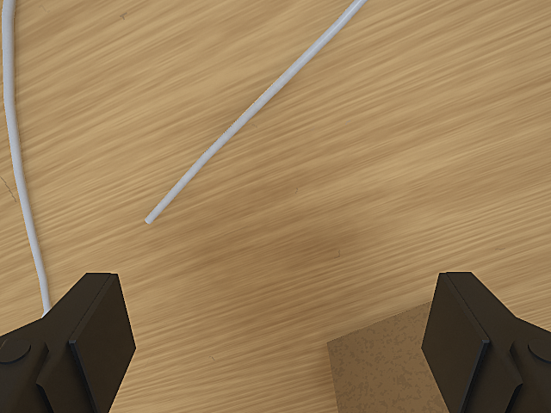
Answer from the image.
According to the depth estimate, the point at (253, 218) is 0.195 metres from the camera.
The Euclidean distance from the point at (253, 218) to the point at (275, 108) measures 0.059 metres.
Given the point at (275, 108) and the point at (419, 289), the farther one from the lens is the point at (419, 289).
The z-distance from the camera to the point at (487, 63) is 0.160 metres.
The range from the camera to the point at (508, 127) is 0.173 metres.
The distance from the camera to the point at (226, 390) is 0.262 metres.
